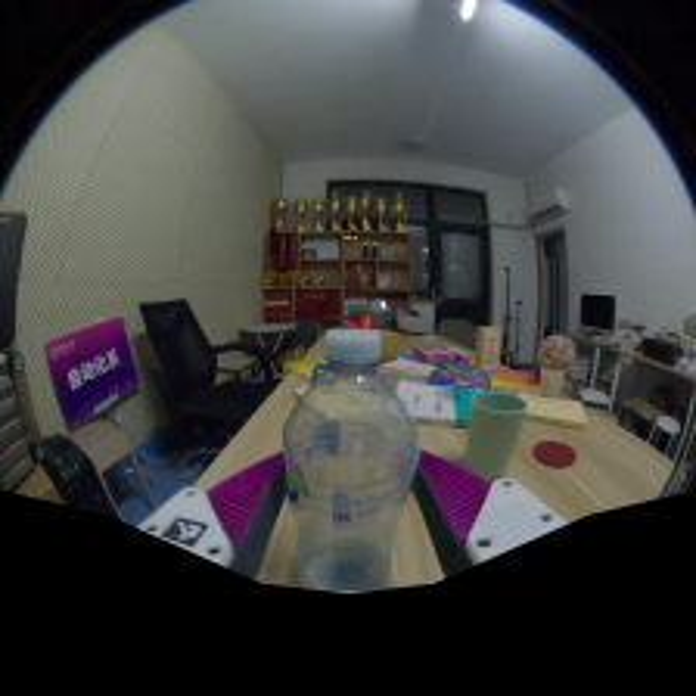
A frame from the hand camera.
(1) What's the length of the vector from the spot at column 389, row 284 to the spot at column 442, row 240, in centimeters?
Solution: 103.5 centimeters
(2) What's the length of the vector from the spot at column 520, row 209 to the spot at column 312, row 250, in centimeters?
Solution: 324.6 centimeters
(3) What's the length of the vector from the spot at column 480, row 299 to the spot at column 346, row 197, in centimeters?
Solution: 234.6 centimeters
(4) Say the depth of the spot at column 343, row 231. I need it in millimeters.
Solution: 3164 millimeters
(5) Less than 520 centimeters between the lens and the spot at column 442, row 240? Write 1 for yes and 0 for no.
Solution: 1
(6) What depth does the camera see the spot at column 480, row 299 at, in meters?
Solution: 3.507 meters
